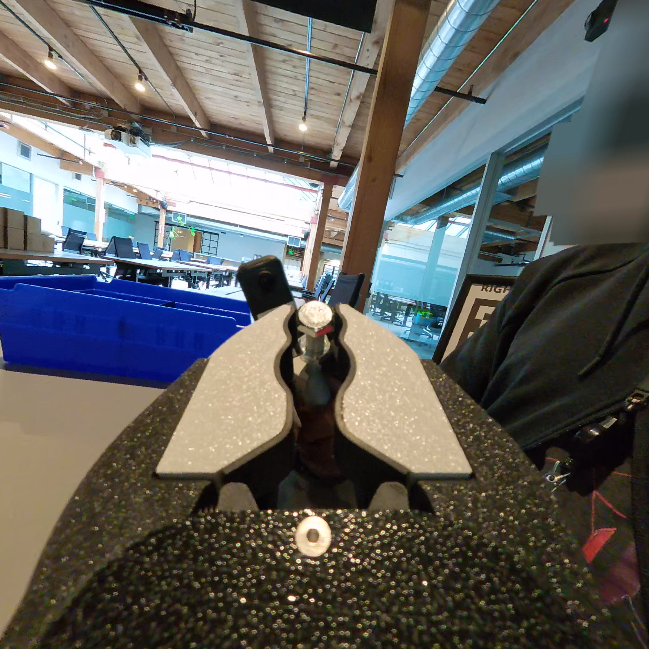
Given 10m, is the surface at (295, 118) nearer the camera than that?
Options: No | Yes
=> Yes
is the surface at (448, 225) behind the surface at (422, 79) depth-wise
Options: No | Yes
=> Yes
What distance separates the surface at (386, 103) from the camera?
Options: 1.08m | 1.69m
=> 1.69m
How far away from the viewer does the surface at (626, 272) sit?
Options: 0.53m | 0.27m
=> 0.27m
